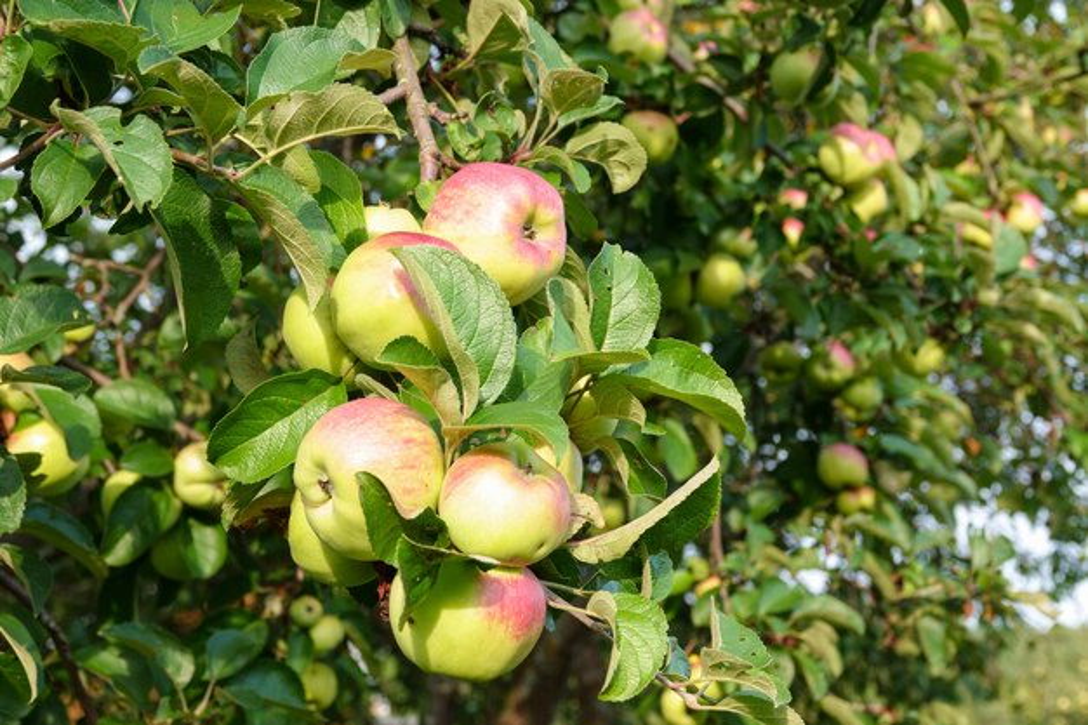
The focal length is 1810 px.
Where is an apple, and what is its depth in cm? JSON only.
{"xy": [369, 452], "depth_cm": 79.1}
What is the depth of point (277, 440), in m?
0.863
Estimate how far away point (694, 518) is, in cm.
89.1
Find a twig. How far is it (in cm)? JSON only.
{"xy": [417, 110], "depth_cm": 97.4}
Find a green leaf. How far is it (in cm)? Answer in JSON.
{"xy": [199, 256], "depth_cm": 90.1}
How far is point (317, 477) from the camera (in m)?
0.822
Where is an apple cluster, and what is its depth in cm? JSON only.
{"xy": [412, 452], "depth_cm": 80.3}
